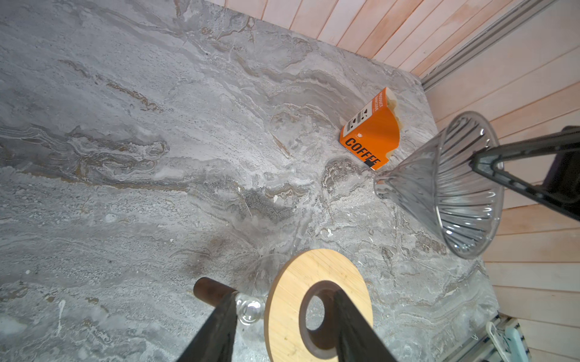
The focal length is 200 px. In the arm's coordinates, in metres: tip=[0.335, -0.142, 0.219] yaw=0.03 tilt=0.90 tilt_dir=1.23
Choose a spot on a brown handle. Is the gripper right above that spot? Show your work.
Brown handle: pixel (207, 290)
Spot straight below the gripper: (216, 280)
Gap right in the picture ≈ -0.017 m
Gap up in the picture ≈ -0.005 m
Picture right, in the arm's axes = (cos(yaw), sin(yaw)) = (cos(0.03), sin(0.03)) = (1.000, 0.030)
Picture up, in the arm's axes = (-sin(yaw), cos(yaw)) = (-0.030, 1.000)
Move = gap right * picture right + gap up * picture up = -0.017 * (1.000, 0.030) + (-0.005) * (-0.030, 1.000) = (-0.017, -0.006) m
New position = tip + move = (0.335, -0.142) + (-0.017, -0.006) = (0.318, -0.148) m
Distance to move = sqrt((-0.017)^2 + (-0.006)^2) = 0.018 m
Lined up (within 0.02 m)? 0.018 < 0.02, so yes
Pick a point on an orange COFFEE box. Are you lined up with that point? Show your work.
Orange COFFEE box: pixel (370, 138)
Spot straight below the gripper: (216, 280)
Gap right in the picture ≈ 0.262 m
Gap up in the picture ≈ 0.239 m
Picture right, in the arm's axes = (cos(yaw), sin(yaw)) = (cos(0.03), sin(0.03)) = (1.000, 0.030)
Picture up, in the arm's axes = (-sin(yaw), cos(yaw)) = (-0.030, 1.000)
Move = gap right * picture right + gap up * picture up = 0.262 * (1.000, 0.030) + 0.239 * (-0.030, 1.000) = (0.255, 0.247) m
New position = tip + move = (0.335, -0.142) + (0.255, 0.247) = (0.590, 0.105) m
Distance to move = sqrt(0.255^2 + 0.247^2) = 0.355 m
Lined up (within 0.02 m)? 0.355 >= 0.02, so no
